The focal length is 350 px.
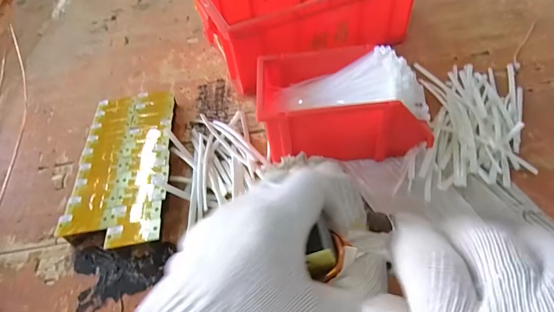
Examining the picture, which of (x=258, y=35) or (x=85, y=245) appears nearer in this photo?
(x=85, y=245)

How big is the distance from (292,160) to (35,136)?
0.52 metres

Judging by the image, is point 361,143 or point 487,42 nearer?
point 361,143

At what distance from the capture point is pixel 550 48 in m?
0.70

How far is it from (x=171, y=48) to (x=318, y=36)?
1.268 ft

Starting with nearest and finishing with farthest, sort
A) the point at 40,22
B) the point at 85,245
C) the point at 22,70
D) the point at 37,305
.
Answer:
the point at 37,305
the point at 85,245
the point at 22,70
the point at 40,22

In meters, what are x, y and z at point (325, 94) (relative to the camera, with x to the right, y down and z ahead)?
(0.078, -0.097, 0.556)

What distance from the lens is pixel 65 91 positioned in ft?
2.52

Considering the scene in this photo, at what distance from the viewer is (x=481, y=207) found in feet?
1.55

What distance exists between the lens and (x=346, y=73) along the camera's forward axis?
0.56m

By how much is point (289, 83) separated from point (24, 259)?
0.47 m

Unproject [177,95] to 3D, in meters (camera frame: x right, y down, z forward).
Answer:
(-0.203, -0.123, 0.710)

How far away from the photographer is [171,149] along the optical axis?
1.890ft

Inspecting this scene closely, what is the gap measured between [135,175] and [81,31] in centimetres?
63.7

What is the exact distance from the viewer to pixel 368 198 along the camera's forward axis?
0.50 m

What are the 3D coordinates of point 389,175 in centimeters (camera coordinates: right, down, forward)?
(16.6, 3.0, 51.8)

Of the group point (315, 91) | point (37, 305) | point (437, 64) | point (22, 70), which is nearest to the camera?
point (37, 305)

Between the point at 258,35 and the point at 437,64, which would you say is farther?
the point at 437,64

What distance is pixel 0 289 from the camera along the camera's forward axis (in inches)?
18.08

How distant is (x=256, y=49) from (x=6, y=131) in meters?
0.52

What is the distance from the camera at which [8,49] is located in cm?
87.9

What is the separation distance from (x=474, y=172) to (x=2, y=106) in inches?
35.83

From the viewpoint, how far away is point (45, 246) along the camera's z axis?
50.1 cm
